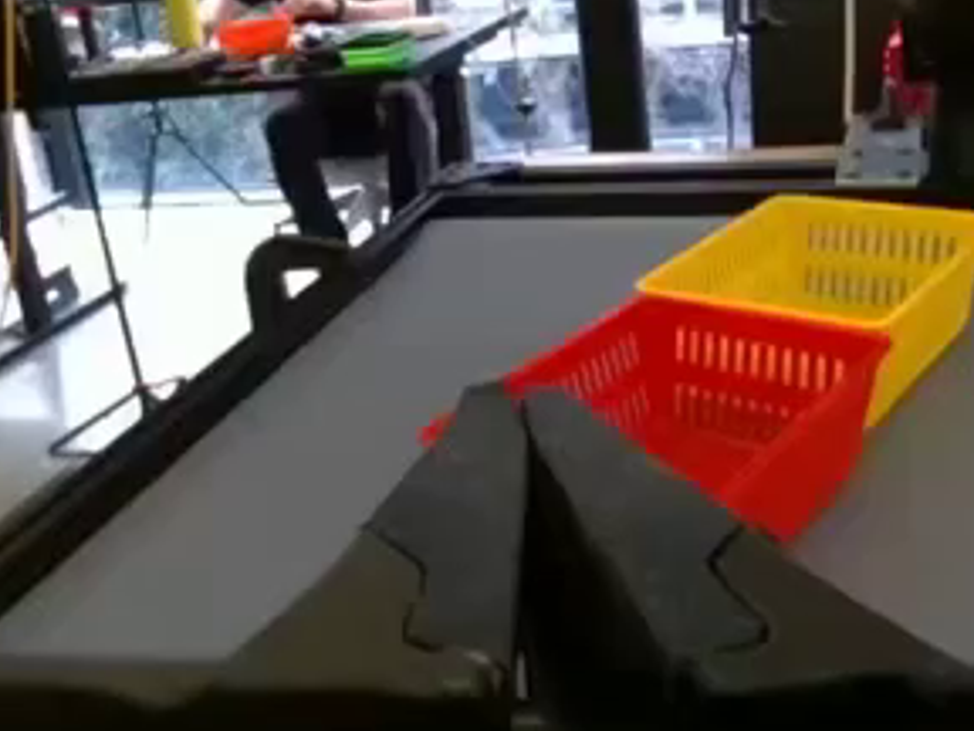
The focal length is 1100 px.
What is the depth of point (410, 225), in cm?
79.1
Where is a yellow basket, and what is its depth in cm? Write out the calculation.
Position in the image: (837, 262)
Edge pixels: (748, 213), (955, 335)
Apparent span = √((955 - 748)² + (335 - 213)²) = 240 px
Physical span ≈ 12.5 cm
Depth = focal length · physical span / apparent span = 1100 · 12.5 / 240 = 57.3 cm
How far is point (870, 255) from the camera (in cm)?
56.1
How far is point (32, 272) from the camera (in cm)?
300.3
